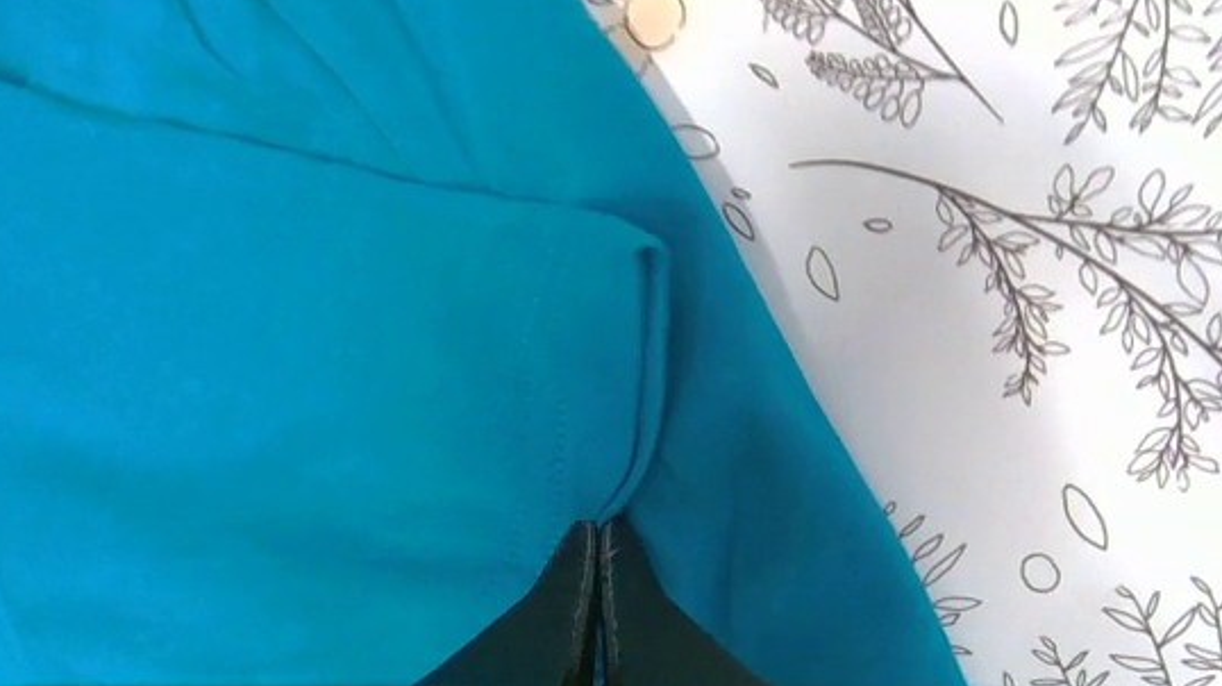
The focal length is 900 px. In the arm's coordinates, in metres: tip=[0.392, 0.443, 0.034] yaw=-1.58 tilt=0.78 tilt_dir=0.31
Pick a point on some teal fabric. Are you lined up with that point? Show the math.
Teal fabric: pixel (312, 278)
Spot straight below the gripper: (614, 528)
Offset right in the picture ≈ -0.058 m
Offset up in the picture ≈ 0.043 m
Picture right, in the arm's axes = (cos(yaw), sin(yaw)) = (cos(-1.58), sin(-1.58)) = (-0.009, -1.000)
Picture up, in the arm's axes = (-sin(yaw), cos(yaw)) = (1.000, -0.009)
Move = offset right * picture right + offset up * picture up = -0.058 * (-0.009, -1.000) + 0.043 * (1.000, -0.009) = (0.044, 0.058) m
New position = tip + move = (0.392, 0.443) + (0.044, 0.058) = (0.436, 0.501) m
Distance to move = sqrt(0.044^2 + 0.058^2) = 0.073 m
Lined up (within 0.02 m)? 0.073 >= 0.02, so no
